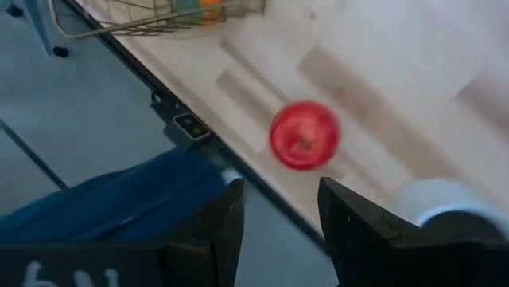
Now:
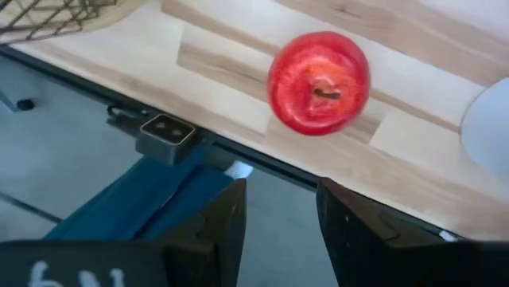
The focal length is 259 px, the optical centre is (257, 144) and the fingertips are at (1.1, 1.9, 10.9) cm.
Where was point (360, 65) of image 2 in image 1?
[333, 133]
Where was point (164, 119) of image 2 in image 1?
[191, 118]
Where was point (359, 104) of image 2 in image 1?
[325, 158]
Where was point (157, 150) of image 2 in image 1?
[178, 137]
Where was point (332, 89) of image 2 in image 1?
[310, 142]
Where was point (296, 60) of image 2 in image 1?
[294, 116]
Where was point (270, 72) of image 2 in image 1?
[276, 116]
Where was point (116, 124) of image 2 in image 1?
[155, 108]
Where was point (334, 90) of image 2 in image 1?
[311, 142]
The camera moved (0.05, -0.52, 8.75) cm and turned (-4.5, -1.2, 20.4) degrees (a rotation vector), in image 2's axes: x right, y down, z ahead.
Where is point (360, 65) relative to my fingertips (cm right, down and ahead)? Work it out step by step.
Same point in image 1: (333, 133)
Lens distortion: small
Without the rotation = (333, 133) rotated by (4.5, 1.2, -20.4) degrees = (327, 86)
Parallax in x = 327 - 360 = -33 px
Pixels from centre = 327 - 257 = 70 px
Depth = (focal length * move right - pixels from centre * move ahead) / parallax = (259 * 0.05 - 70 * 8.75) / (-33) = (12.95 - 612.5) / (-33) = -599.55 / (-33) = 18.2 cm
Right of the camera = (x - centre x) * depth / focal length = (360 - 257) * 18.2 / 259 = 7.2 cm
Down from the camera = (y - centre y) * depth / focal length = (65 - 144) * 18.2 / 259 = -5.6 cm
Offset = (right, down, depth) - fingertips = (7.2, -5.6, 18.2) - (1.1, 1.9, 10.9) = (6.1, -7.5, 7.3) cm
Would the fingertips close on that exact spot? no
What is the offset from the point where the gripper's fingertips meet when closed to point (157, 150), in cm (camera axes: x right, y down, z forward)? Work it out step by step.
Same point in image 1: (178, 137)
Lens distortion: small
Without the rotation = (178, 137) rotated by (4.5, 1.2, -20.4) degrees = (183, 144)
Parallax in x = 183 - 157 = 26 px
Pixels from centre = 183 - 257 = -74 px
Depth = (focal length * move right - pixels from centre * move ahead) / parallax = (259 * 0.05 - (-74) * 8.75) / 26 = (12.95 - (-647.5)) / 26 = 660.45 / 26 = 25.4 cm
Right of the camera = (x - centre x) * depth / focal length = (157 - 257) * 25.4 / 259 = -9.8 cm
Down from the camera = (y - centre y) * depth / focal length = (150 - 144) * 25.4 / 259 = 0.6 cm
Offset = (right, down, depth) - fingertips = (-9.8, 0.6, 25.4) - (1.1, 1.9, 10.9) = (-10.9, -1.3, 14.5) cm
Would the fingertips close on that exact spot? no
